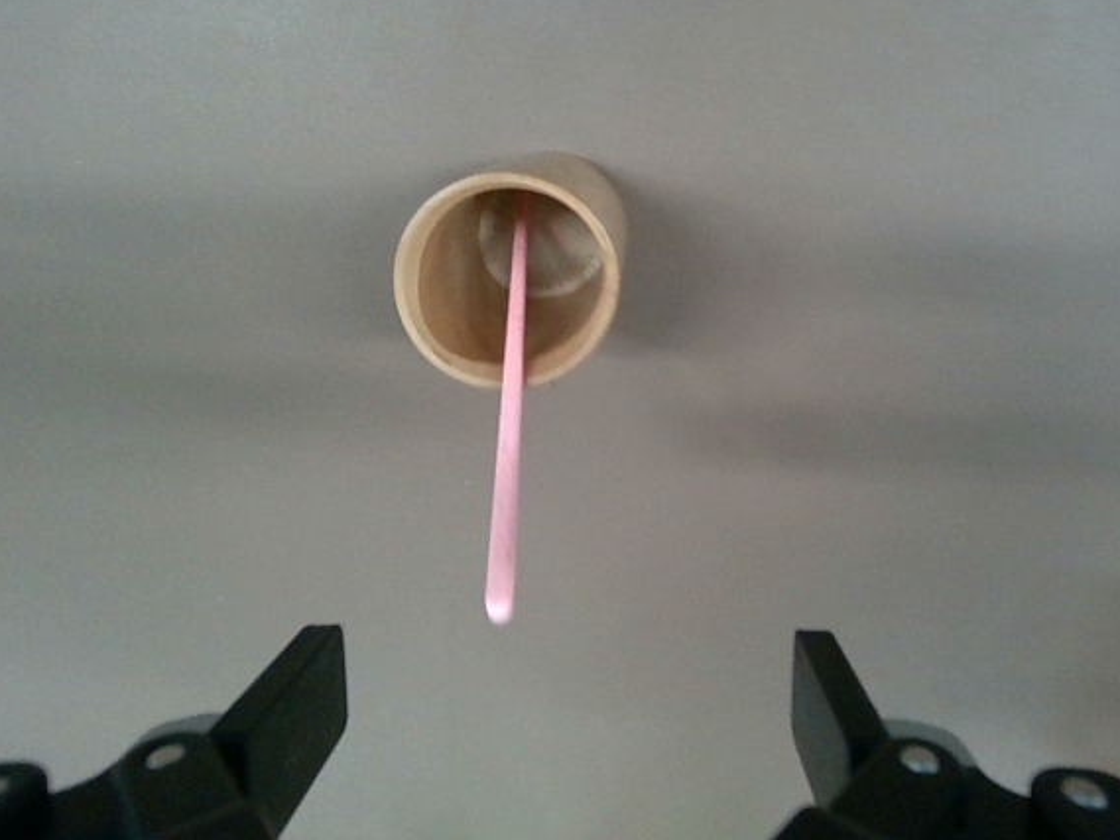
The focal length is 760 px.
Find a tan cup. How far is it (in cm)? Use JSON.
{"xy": [453, 250], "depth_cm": 33.5}
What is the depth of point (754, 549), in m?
0.46
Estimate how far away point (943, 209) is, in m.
0.38
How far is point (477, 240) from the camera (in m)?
0.38
